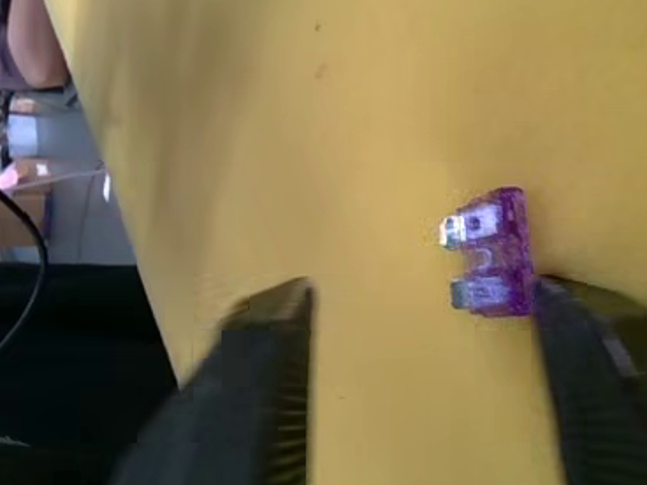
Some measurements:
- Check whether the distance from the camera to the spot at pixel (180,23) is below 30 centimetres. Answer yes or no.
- yes
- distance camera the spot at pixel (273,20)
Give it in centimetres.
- 16.8 centimetres
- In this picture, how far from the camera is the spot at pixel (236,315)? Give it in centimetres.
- 8.8 centimetres
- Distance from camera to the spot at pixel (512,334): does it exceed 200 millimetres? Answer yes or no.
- no
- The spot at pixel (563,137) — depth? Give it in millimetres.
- 92 millimetres
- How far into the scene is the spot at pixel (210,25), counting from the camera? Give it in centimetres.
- 20.5 centimetres
